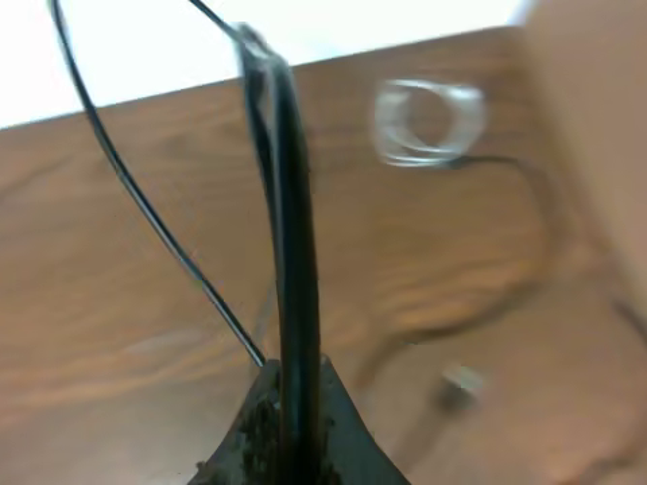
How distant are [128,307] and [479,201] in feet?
1.360

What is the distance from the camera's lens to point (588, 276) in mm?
506

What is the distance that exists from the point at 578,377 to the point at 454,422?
0.139 m

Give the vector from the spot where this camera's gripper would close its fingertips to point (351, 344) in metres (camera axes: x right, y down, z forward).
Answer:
(0.037, 0.073, 0.371)

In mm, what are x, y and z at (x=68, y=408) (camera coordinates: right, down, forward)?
(-262, 171, 425)

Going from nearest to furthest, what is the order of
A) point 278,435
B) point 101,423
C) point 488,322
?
1. point 278,435
2. point 101,423
3. point 488,322

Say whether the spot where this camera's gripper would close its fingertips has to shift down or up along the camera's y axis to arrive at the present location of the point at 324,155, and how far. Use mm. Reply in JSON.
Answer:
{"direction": "up", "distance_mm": 140}

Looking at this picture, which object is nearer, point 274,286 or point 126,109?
point 274,286

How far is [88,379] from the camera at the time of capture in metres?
0.435

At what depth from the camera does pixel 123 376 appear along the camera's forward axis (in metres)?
0.438

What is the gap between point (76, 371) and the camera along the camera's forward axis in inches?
17.16

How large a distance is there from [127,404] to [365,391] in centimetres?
24.5

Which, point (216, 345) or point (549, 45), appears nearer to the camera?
point (216, 345)

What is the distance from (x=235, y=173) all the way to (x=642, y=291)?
465 mm

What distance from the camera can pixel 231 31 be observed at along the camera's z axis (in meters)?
0.481

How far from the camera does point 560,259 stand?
20.06 inches

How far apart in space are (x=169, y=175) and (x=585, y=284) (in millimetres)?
487

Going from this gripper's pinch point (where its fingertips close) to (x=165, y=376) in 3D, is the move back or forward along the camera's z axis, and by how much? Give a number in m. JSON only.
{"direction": "forward", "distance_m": 0.347}

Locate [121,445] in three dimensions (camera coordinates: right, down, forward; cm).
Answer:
(-20.2, 20.3, 42.0)

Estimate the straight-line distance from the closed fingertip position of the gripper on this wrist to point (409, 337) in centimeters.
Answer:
39.5

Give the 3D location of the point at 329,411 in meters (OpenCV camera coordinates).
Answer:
(0.001, 0.027, 0.070)

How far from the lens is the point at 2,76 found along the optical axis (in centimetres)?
44.3

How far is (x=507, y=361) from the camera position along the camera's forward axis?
18.58 inches

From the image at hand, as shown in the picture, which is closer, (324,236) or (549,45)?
(324,236)

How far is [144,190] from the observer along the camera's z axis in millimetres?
501

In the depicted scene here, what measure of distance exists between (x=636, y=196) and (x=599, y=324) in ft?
0.453

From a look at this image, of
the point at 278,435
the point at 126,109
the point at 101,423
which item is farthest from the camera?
the point at 126,109
